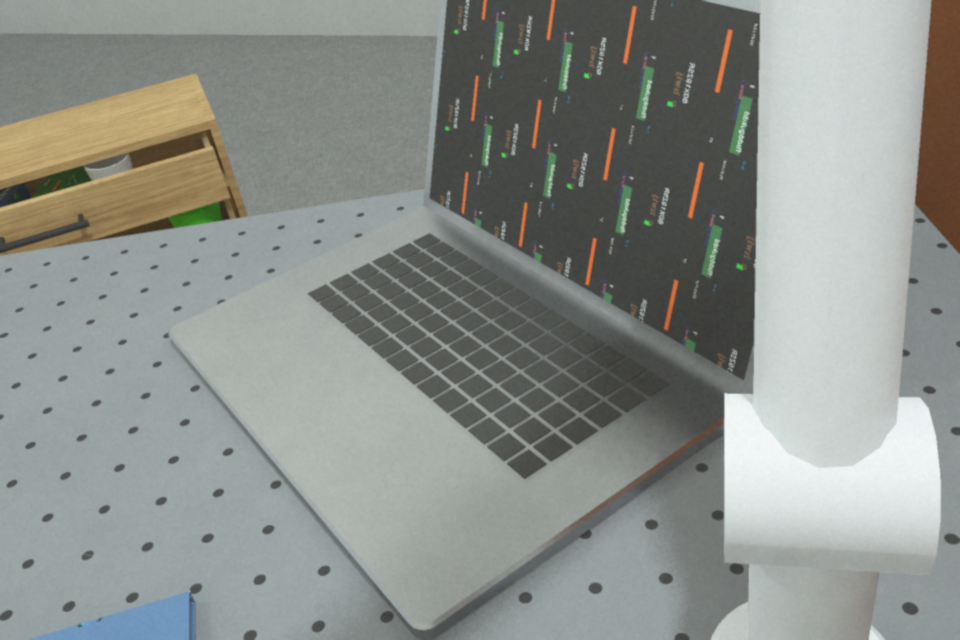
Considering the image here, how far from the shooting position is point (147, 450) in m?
0.603

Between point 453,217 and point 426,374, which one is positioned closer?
point 426,374

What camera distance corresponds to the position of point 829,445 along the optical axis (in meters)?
0.289

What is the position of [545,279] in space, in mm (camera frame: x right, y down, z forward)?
(47, -29, 672)

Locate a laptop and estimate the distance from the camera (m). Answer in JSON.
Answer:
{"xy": [518, 300], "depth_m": 0.654}

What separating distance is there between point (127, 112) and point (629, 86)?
1.143 m

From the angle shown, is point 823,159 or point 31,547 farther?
point 31,547

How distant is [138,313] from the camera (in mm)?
738

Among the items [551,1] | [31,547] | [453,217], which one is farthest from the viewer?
[453,217]

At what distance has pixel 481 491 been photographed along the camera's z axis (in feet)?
1.688

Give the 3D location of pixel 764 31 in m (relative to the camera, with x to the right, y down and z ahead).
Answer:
(0.080, -0.081, 0.264)

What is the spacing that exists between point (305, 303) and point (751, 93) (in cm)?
35.0

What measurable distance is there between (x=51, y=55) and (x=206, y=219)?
253.0 cm

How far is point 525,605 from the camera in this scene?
0.465 m

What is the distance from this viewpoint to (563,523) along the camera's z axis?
488 mm

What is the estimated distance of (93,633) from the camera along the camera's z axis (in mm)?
477

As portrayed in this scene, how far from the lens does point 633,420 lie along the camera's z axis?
542 mm

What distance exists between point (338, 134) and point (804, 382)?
236.5 centimetres
